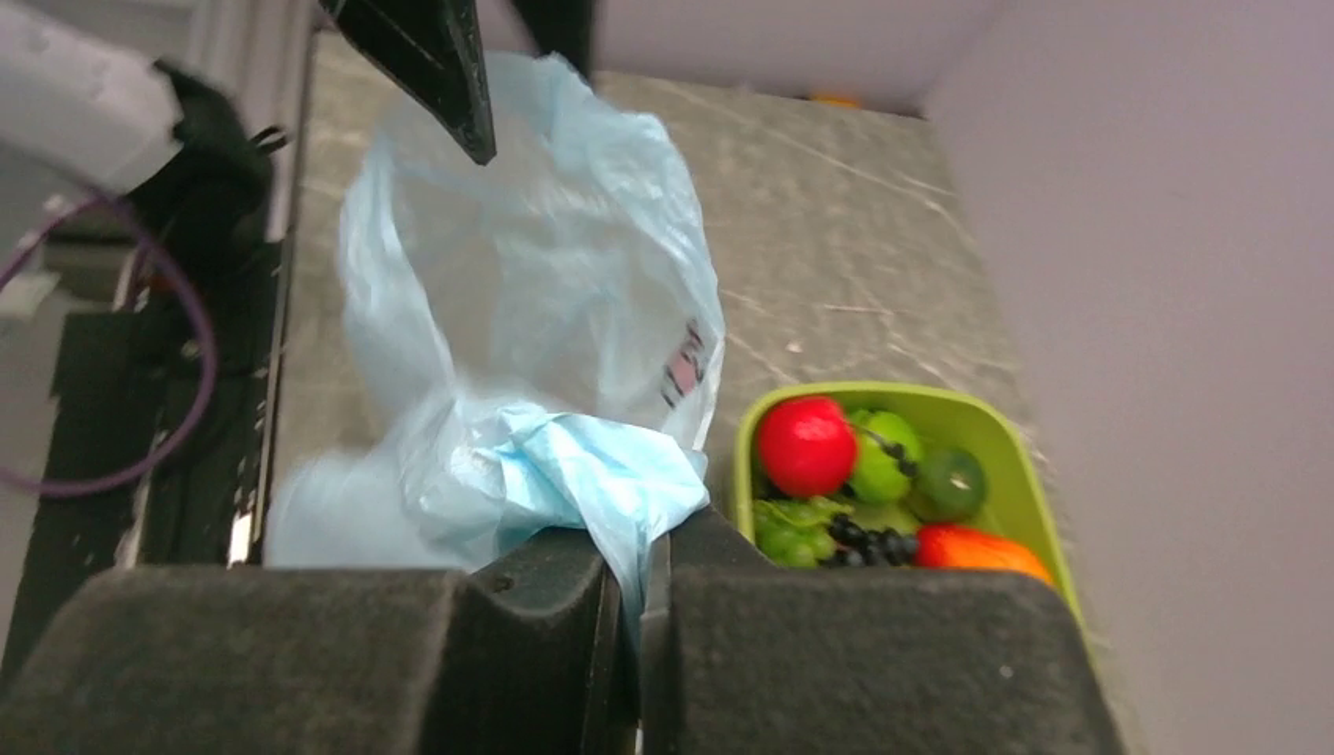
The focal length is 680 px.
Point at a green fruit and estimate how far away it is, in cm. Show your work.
Location: (877, 480)
Edges: (881, 503), (891, 412)
Size in the image = sqrt((891 - 881)**2 + (503 - 412)**2) = 92 px
True size ~ 7.4 cm
Distance from the camera = focal length * true size / size in the image = 680 * 7.4 / 92 = 54.7 cm
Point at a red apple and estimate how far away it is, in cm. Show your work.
Location: (803, 436)
Edges: (759, 453), (856, 440)
Size in the image = sqrt((856 - 759)**2 + (453 - 440)**2) = 98 px
True size ~ 7.2 cm
Distance from the camera = focal length * true size / size in the image = 680 * 7.2 / 98 = 50.0 cm
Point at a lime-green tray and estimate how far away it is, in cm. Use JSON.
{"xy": [952, 417], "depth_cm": 60.3}
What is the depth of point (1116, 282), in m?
0.638
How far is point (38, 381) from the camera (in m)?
0.450
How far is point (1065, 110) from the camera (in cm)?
69.0
